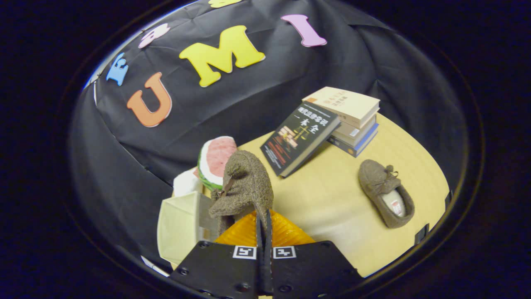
What's the range from the camera to the spot at (183, 92)? Answer in mm.
516
Depth to the box @ (180, 225), please. Answer in mm.
313
What's the depth of the spot at (348, 152) in this frame? Answer in mm.
388
What's the range from the camera to the watermelon slice toy @ (215, 159)? Answer in mm.
435
Checking: how far is the spot at (317, 79) from my camera right now? Answer in mm.
601
please estimate depth for the bench @ (332, 199)
Answer in mm.
306
Work out which of the spot at (348, 156) and the spot at (189, 146) is closer to the camera.
spot at (348, 156)
Estimate the distance from the camera to the spot at (289, 136). Answer in mm.
441
